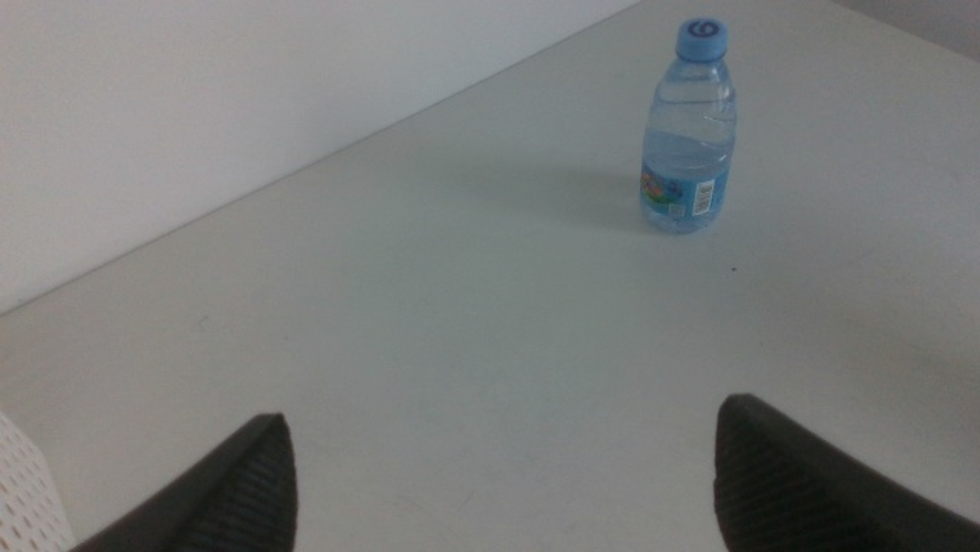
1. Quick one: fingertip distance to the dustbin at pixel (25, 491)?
~16.1 inches
